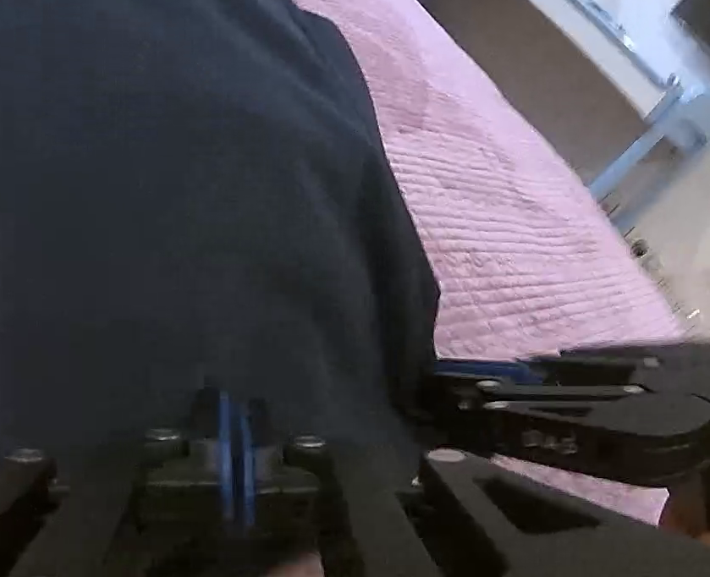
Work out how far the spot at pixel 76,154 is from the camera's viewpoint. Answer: 6.0 in
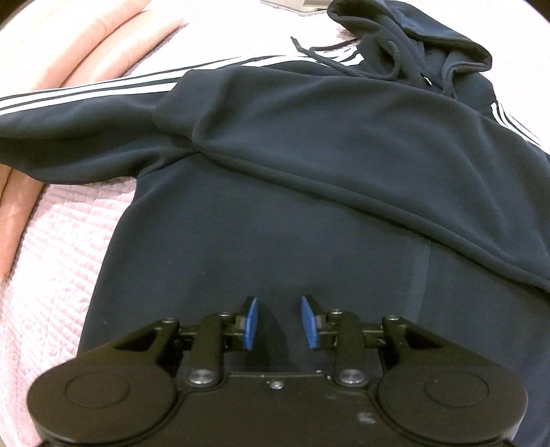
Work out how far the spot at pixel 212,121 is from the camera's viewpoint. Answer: 8.1 in
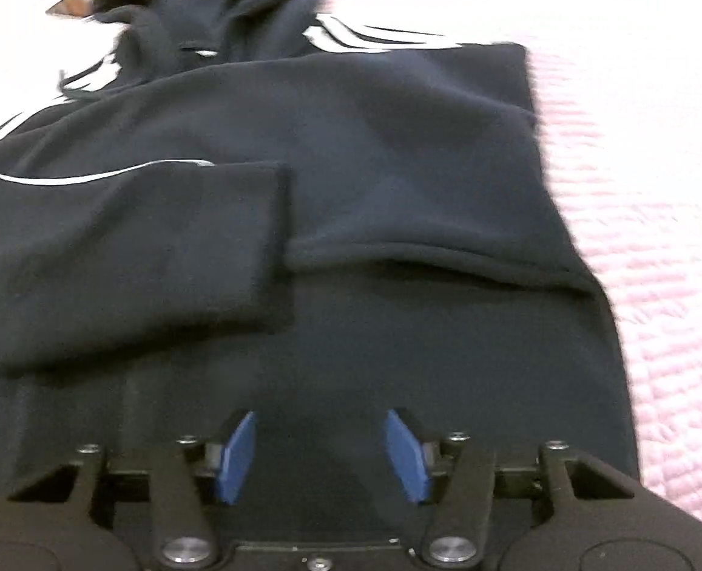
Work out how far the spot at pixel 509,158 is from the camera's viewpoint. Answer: 9.5 in
